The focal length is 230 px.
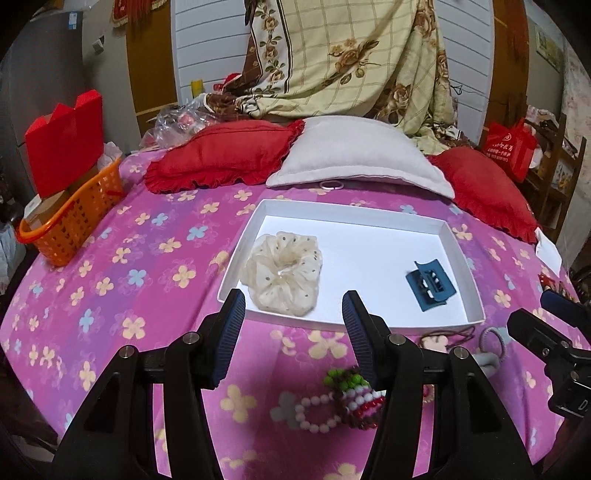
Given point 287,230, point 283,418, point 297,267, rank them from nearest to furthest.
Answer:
point 283,418 < point 297,267 < point 287,230

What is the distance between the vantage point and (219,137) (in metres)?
0.504

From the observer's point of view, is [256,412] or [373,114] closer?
[256,412]

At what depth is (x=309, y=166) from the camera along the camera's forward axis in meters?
0.452

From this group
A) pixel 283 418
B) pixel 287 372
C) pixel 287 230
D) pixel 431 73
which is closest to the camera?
pixel 283 418

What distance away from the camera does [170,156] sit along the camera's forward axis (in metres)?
0.525

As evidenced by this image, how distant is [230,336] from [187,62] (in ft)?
4.428

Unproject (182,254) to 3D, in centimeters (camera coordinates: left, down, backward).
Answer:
(17.7, 2.1, -33.6)

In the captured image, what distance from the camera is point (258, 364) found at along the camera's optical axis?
0.712 feet

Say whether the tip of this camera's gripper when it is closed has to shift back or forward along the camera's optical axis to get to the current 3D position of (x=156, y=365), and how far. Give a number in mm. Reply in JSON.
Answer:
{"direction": "back", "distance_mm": 68}

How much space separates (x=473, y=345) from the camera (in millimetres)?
208

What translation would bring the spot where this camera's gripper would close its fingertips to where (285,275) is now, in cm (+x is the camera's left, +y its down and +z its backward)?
(0.8, 0.5, -14.0)

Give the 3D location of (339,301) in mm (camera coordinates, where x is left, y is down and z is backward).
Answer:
(-59, 74, -274)

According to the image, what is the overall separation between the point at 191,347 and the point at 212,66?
50.44 inches

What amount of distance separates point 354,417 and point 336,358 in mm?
72

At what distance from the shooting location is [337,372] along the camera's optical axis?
0.671ft

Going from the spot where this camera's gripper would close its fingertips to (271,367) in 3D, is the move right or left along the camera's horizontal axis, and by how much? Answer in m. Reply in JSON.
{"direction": "left", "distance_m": 0.022}

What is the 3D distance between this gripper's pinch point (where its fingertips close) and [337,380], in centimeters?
13.0

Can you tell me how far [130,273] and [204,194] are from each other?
23.5 centimetres

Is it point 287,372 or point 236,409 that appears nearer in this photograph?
point 236,409

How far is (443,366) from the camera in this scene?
59mm

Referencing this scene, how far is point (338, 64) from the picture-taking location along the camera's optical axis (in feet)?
2.342

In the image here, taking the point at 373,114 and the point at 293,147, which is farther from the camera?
the point at 373,114

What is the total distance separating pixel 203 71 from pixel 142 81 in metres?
0.407

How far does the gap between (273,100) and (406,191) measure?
631 mm

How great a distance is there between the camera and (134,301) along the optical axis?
0.265 metres

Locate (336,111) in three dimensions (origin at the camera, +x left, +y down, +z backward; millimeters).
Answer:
(-165, -484, -739)
